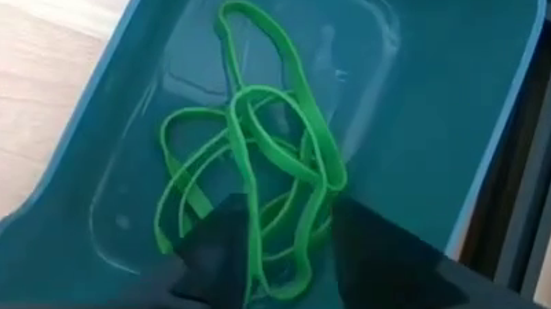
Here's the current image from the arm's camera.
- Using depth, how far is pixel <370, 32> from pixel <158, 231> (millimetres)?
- They're about 107 mm apart.
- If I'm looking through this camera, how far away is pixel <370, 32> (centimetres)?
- Approximately 16.9 cm.
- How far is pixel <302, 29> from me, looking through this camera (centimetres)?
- That's 16.4 cm.
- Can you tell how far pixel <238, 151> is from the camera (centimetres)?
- About 15.2 cm from the camera.
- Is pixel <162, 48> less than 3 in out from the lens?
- no
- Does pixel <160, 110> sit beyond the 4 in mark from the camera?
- yes
